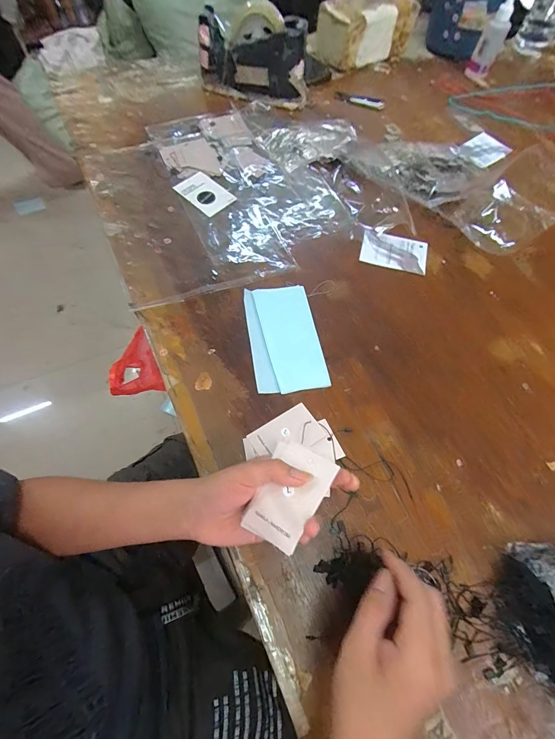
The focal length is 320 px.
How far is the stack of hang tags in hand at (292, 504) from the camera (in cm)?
27.4
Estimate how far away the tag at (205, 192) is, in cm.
53.0
